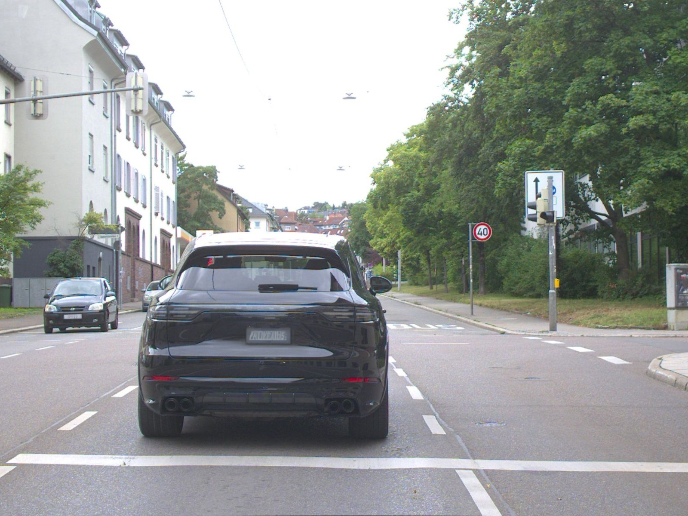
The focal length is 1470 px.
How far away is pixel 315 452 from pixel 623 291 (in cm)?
3812

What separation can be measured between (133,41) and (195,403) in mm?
69493

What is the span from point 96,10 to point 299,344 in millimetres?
58458

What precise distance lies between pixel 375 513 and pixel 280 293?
2567 millimetres

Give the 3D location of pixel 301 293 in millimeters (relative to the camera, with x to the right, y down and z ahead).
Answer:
(-317, 264, 10904)

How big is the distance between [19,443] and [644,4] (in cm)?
3400

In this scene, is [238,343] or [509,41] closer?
[238,343]

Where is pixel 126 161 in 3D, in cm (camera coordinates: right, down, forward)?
(-1090, -480, 7371)

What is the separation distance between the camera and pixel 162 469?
404 inches

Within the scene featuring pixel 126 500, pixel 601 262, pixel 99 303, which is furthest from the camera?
pixel 601 262

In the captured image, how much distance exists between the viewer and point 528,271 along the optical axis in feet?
222

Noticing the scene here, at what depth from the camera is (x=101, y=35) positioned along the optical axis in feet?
214

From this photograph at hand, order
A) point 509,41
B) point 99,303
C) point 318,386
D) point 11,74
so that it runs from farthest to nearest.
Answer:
point 11,74, point 509,41, point 99,303, point 318,386

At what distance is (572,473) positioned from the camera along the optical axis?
1034cm

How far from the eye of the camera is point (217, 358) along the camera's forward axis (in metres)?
10.8

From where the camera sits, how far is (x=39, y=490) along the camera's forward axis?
363 inches

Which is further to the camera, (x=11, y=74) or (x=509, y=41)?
(x=11, y=74)

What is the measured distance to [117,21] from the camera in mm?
71208

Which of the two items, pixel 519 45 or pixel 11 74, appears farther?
pixel 11 74

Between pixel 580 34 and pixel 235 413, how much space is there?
31.6 metres

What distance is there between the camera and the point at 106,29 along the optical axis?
214 feet

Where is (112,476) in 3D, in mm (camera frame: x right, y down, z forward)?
(-1556, 1460, 9935)

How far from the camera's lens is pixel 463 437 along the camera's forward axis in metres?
12.3
